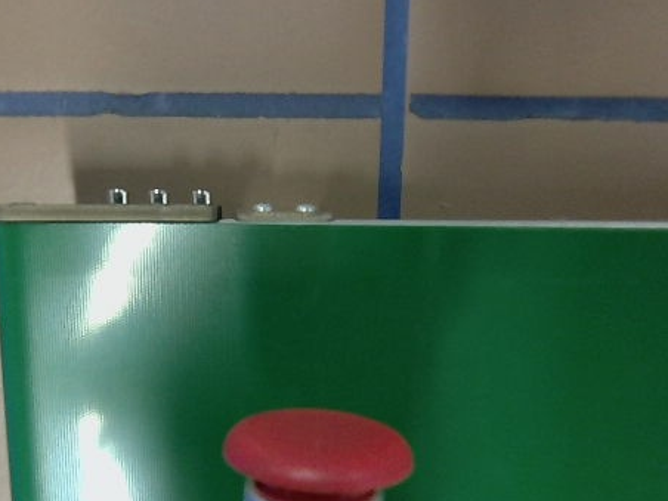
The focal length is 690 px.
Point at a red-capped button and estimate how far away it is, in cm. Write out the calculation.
Pixel: (317, 452)
Edges: (226, 458), (413, 458)
Apparent span = 413 - 226 = 187 px
Actual span ≈ 4.2 cm
Depth = focal length · actual span / apparent span = 690 · 4.2 / 187 = 15.5 cm
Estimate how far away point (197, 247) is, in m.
0.230
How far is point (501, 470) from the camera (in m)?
0.244
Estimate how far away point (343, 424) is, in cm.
16.5
